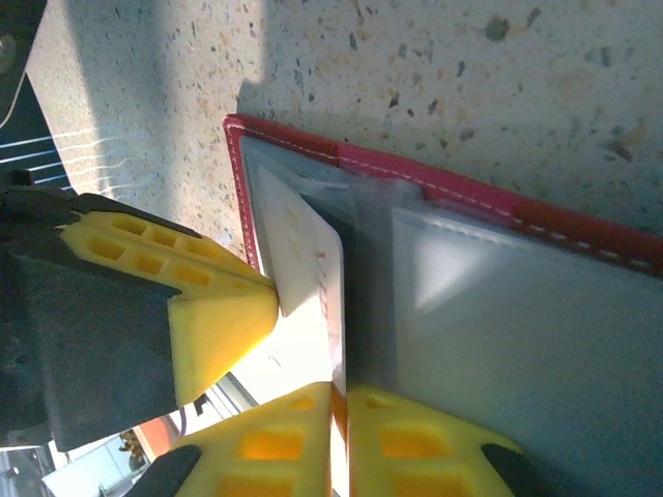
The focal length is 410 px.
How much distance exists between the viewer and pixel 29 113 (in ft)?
1.73

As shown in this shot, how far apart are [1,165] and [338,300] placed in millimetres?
639

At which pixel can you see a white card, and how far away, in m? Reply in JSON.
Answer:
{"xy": [300, 243], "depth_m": 0.100}

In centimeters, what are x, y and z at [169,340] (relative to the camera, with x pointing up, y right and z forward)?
(-2.2, -4.2, 10.3)

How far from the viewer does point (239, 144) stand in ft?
0.40

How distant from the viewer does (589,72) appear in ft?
0.17

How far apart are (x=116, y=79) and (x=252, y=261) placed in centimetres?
13.9

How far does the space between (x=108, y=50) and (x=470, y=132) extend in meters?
0.21

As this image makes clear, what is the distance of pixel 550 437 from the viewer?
63 mm

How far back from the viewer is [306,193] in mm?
93

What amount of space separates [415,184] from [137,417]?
9.6cm

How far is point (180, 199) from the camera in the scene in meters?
0.20

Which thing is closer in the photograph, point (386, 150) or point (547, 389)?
point (547, 389)

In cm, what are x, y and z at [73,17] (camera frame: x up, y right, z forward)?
(13.4, -14.7, 22.7)

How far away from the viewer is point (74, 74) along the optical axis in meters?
0.28

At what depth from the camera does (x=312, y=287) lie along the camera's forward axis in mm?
103

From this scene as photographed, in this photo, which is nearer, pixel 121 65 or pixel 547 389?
pixel 547 389
